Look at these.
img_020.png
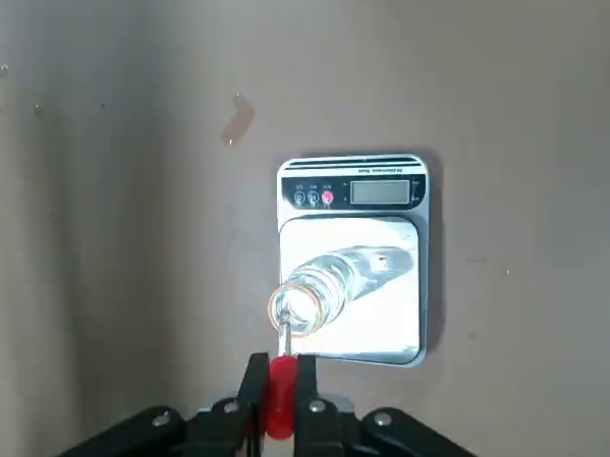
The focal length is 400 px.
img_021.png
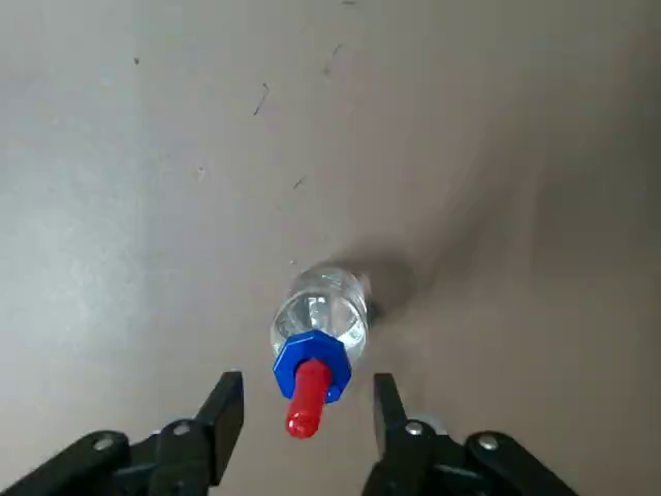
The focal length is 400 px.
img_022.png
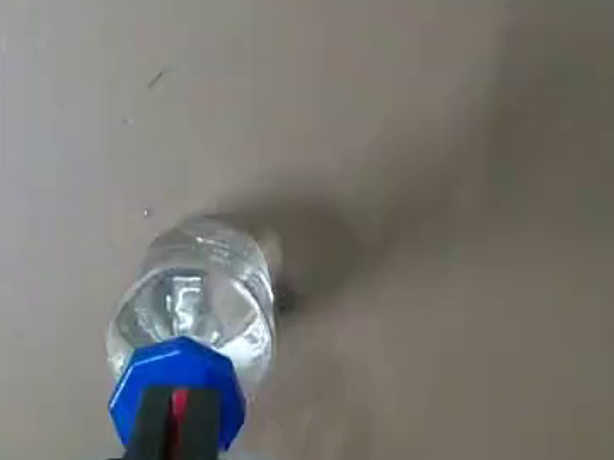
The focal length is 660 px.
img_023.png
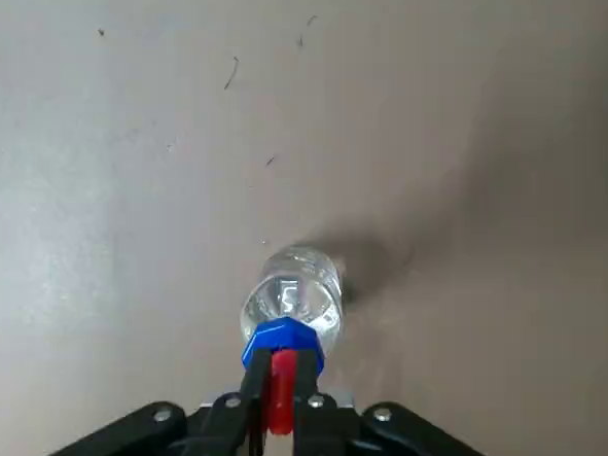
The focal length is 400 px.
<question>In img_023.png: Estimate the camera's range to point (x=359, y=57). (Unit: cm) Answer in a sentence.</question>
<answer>Along the camera's viewing axis, point (x=359, y=57) is 24.6 centimetres out.</answer>
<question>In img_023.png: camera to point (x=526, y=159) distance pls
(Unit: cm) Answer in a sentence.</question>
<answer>Point (x=526, y=159) appears at a camera distance of 25.4 centimetres.</answer>
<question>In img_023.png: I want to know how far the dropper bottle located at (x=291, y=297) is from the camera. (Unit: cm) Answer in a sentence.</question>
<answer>From where the picture was taken, the dropper bottle located at (x=291, y=297) is about 20.8 centimetres away.</answer>
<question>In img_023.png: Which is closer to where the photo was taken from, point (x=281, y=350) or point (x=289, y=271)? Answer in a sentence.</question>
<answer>Looking at point (x=281, y=350) and point (x=289, y=271), the camera sits closer to point (x=281, y=350).</answer>
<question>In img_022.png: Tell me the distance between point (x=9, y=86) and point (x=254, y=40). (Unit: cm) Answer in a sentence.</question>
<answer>Point (x=9, y=86) and point (x=254, y=40) are 10.0 centimetres apart.</answer>
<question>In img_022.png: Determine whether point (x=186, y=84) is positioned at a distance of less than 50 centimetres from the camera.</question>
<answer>yes</answer>
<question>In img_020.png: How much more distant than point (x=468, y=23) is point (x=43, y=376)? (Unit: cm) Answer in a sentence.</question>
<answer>The depth gap between point (x=468, y=23) and the farther point (x=43, y=376) is 22.7 centimetres.</answer>
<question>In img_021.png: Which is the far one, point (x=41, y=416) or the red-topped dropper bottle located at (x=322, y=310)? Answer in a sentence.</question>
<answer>In terms of distance to the camera, between point (x=41, y=416) and the red-topped dropper bottle located at (x=322, y=310) the larger belongs to point (x=41, y=416).</answer>
